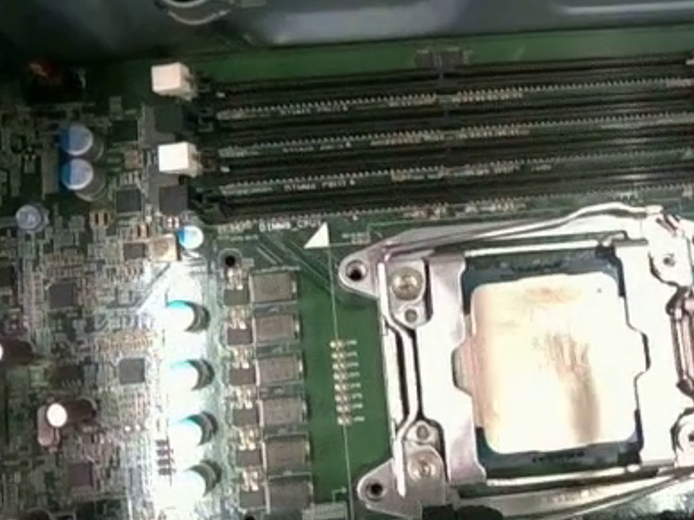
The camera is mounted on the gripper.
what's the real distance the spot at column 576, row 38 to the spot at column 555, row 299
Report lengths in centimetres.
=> The distance is about 7.4 cm.
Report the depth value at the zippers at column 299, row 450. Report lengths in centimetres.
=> No zippers in view, so I can't say.
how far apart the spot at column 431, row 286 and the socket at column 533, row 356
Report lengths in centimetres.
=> The distance is about 3.1 cm.
